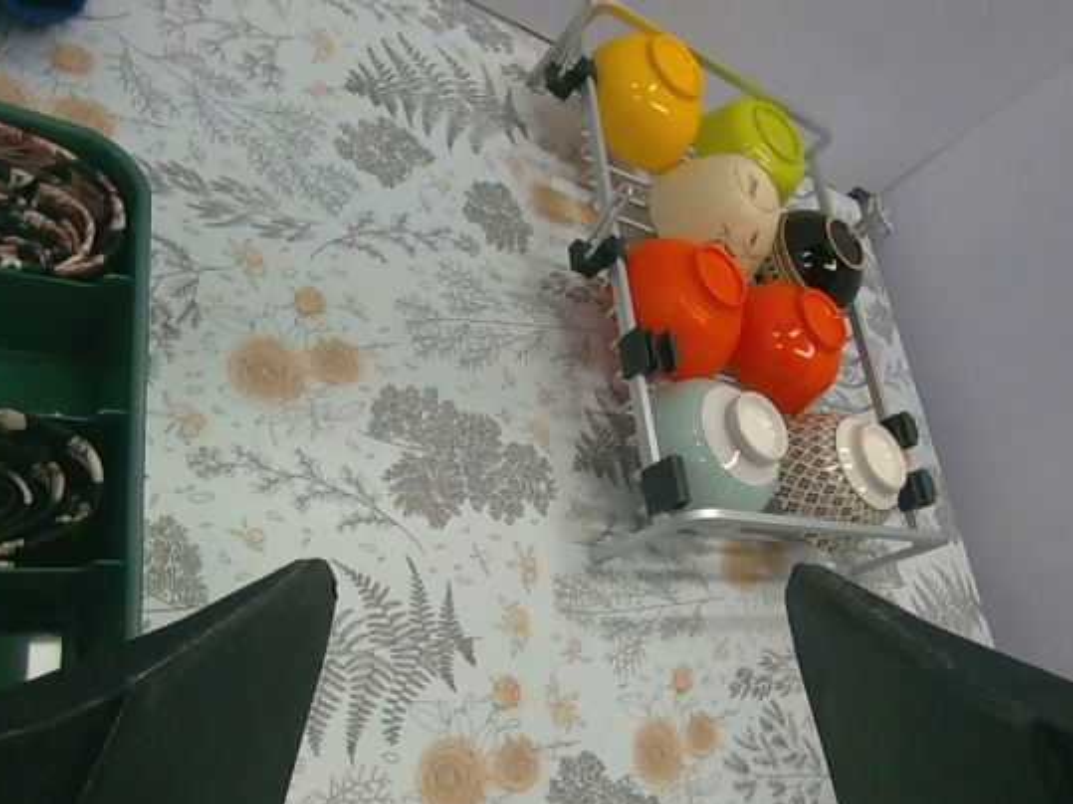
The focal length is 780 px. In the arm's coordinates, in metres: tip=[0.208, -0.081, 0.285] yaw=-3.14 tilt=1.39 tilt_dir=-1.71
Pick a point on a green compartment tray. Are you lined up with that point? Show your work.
Green compartment tray: pixel (34, 343)
Where the gripper would land if it went straight down: (195, 745)
Offset right in the picture ~ -0.107 m
Offset up in the picture ~ 0.159 m
Picture right, in the arm's axes = (cos(yaw), sin(yaw)) = (cos(-3.14), sin(-3.14)) = (-1.000, -0.002)
Picture up, in the arm's axes = (-sin(yaw), cos(yaw)) = (0.002, -1.000)
Move = offset right * picture right + offset up * picture up = -0.107 * (-1.000, -0.002) + 0.159 * (0.002, -1.000) = (0.107, -0.159) m
New position = tip + move = (0.208, -0.081) + (0.107, -0.159) = (0.315, -0.240) m
Length of the move = sqrt(0.107**2 + (-0.159)**2) = 0.192 m
Lined up (within 0.02 m)? 0.192 >= 0.02, so no
